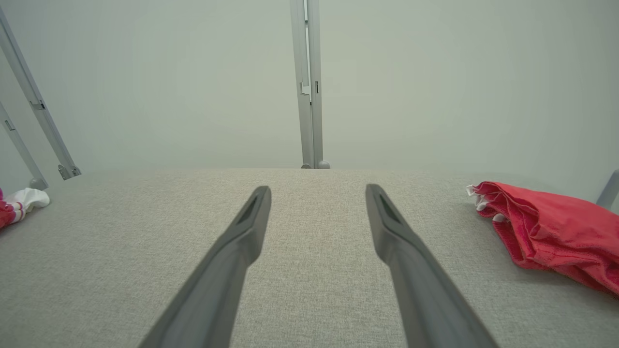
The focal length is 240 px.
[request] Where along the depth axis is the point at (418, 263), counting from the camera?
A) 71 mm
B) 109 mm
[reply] A)
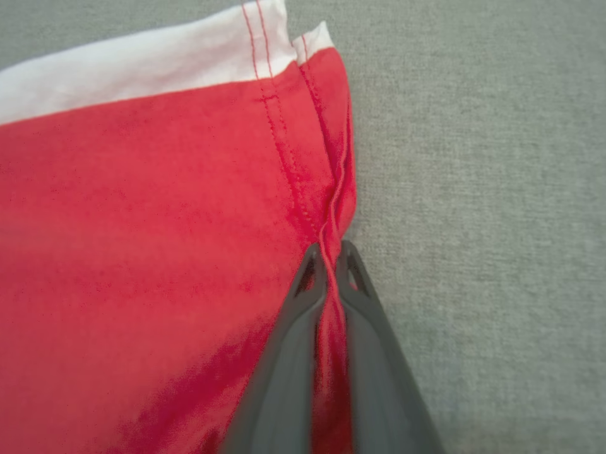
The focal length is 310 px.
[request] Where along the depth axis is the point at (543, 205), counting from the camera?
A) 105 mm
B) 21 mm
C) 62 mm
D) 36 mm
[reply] A)
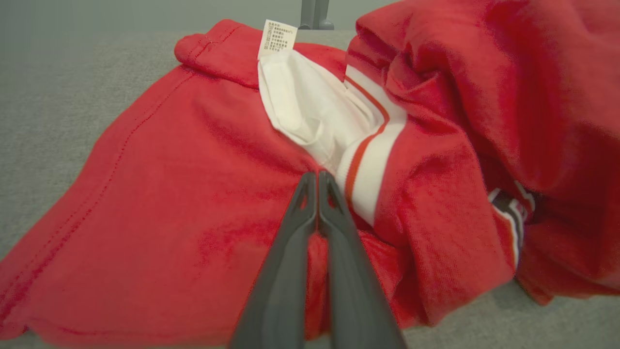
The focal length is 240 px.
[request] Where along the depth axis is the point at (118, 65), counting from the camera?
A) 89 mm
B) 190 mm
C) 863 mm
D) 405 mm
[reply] B)
